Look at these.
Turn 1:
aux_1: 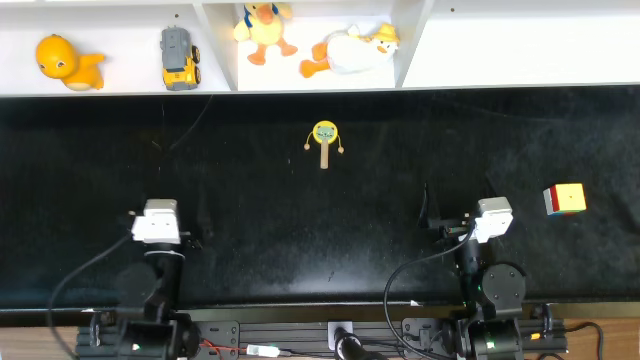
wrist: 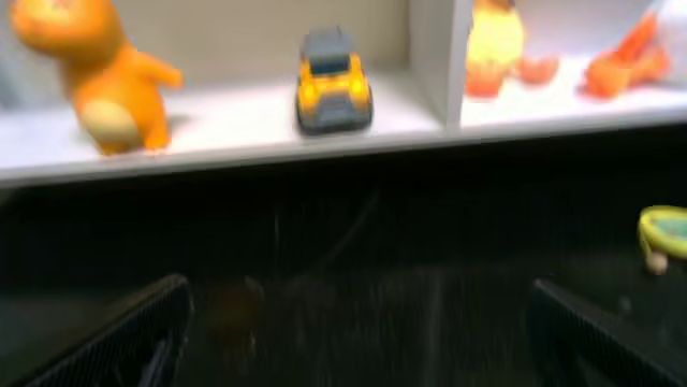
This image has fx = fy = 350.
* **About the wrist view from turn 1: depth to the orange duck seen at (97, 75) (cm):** 27
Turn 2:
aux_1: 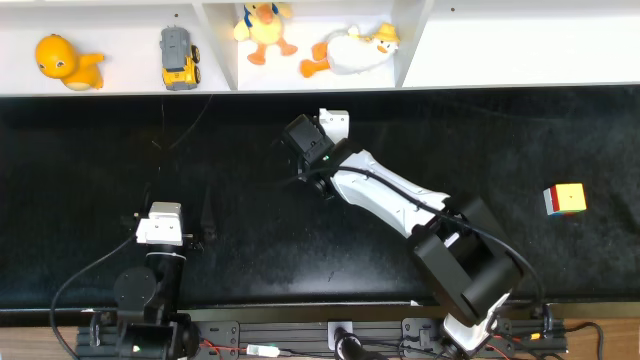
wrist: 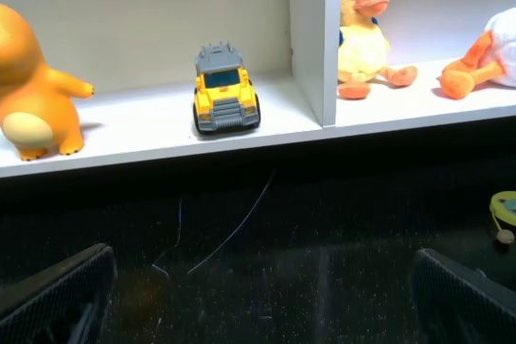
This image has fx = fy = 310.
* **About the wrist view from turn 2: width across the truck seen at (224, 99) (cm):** 5
